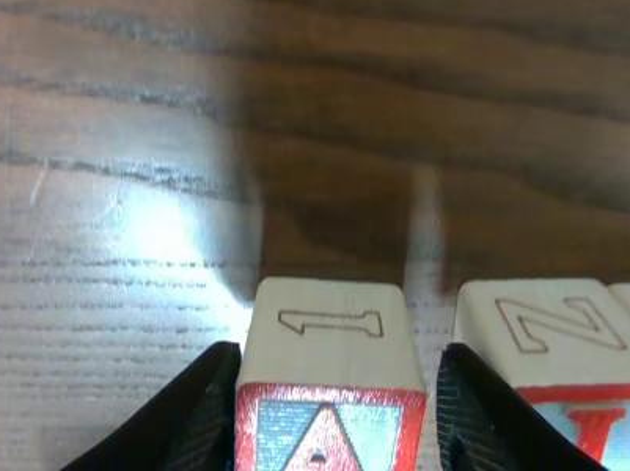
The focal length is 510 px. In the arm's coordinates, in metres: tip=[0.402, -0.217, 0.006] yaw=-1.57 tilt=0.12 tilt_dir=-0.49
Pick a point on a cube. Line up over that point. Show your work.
Cube: pixel (329, 379)
Spot straight below the gripper: (330, 369)
Offset right in the picture ≈ -0.001 m
Offset up in the picture ≈ 0.010 m
Picture right, in the arm's axes = (cos(yaw), sin(yaw)) = (cos(-1.57), sin(-1.57)) = (0.001, -1.000)
Picture up, in the arm's axes = (-sin(yaw), cos(yaw)) = (1.000, 0.001)
Move = offset right × picture right + offset up × picture up = -0.001 × (0.001, -1.000) + 0.010 × (1.000, 0.001) = (0.010, 0.001) m
Target = tip + move = (0.402, -0.217) + (0.010, 0.001) = (0.412, -0.216) m
Length of the move = √(0.010² + 0.001²) = 0.010 m
Lined up before the move (within 0.02 m)? 0.010 < 0.02, so yes
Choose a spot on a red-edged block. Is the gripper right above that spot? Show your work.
Red-edged block: pixel (357, 426)
Spot straight below the gripper: (330, 369)
Offset right in the picture ≈ 0.004 m
Offset up in the picture ≈ 0.002 m
Picture right, in the arm's axes = (cos(yaw), sin(yaw)) = (cos(-1.57), sin(-1.57)) = (0.001, -1.000)
Picture up, in the arm's axes = (-sin(yaw), cos(yaw)) = (1.000, 0.001)
Move = offset right × picture right + offset up × picture up = 0.004 × (0.001, -1.000) + 0.002 × (1.000, 0.001) = (0.002, -0.004) m
Target = tip + move = (0.402, -0.217) + (0.002, -0.004) = (0.404, -0.221) m
Length of the move = √(0.002² + (-0.004)²) = 0.004 m
Lined up (within 0.02 m)? 0.004 < 0.02, so yes
